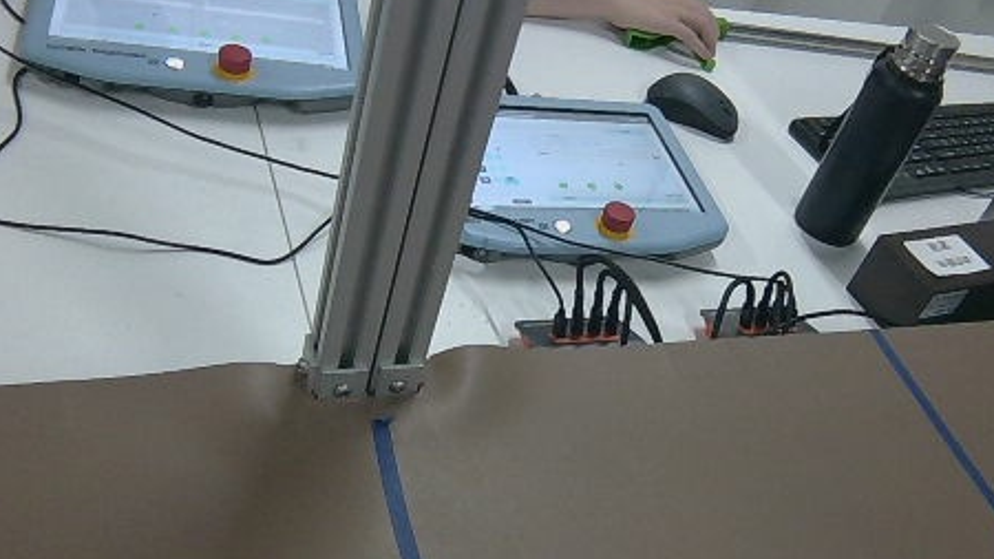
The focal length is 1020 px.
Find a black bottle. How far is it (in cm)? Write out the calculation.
Pixel: (895, 102)
Opposite edges: (816, 237), (939, 27)
Apparent span = sqrt((939 - 816)^2 + (237 - 27)^2) = 243 px
Physical span ≈ 22.9 cm
Depth = focal length * physical span / apparent span = 1020 * 22.9 / 243 = 96.1 cm
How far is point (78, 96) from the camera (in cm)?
88.8
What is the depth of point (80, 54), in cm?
88.4
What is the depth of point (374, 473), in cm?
56.1
